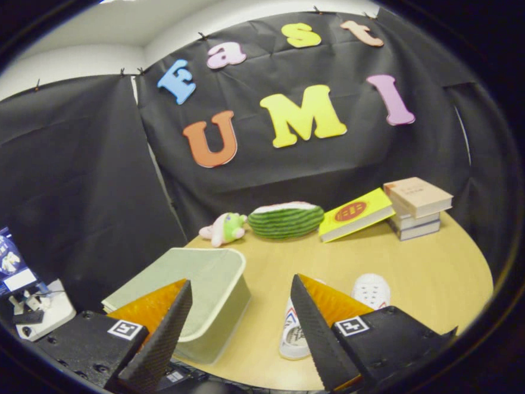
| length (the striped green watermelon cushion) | 28 cm |
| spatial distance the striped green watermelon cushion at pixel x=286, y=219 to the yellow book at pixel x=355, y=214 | 25 cm |
